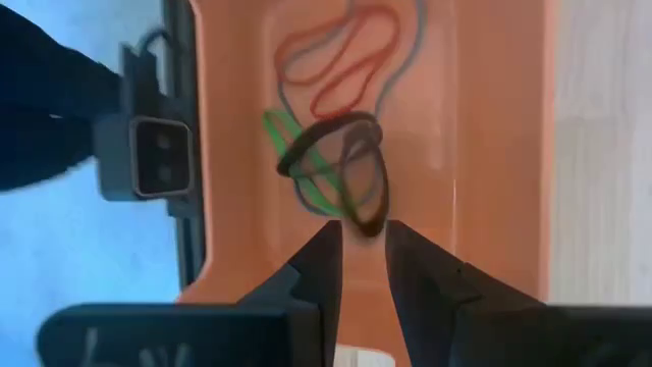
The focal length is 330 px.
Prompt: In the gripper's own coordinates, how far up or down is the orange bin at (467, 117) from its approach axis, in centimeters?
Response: 2.6 cm up.

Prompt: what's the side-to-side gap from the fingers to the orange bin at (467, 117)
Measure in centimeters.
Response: 6.6 cm to the right.

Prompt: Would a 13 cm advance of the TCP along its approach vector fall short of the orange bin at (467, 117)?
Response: No.

